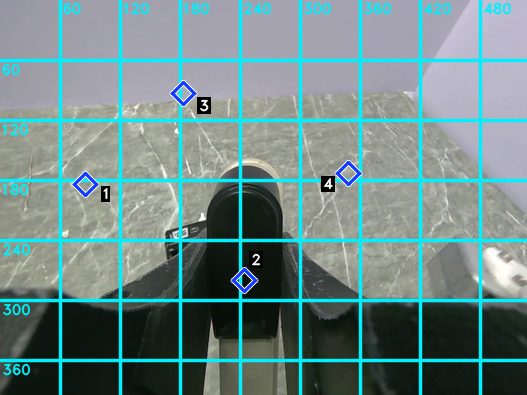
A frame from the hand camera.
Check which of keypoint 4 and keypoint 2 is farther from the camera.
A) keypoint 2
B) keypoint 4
B)
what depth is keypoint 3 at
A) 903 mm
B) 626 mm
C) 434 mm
B)
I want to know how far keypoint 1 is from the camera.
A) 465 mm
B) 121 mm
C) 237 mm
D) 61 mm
A)
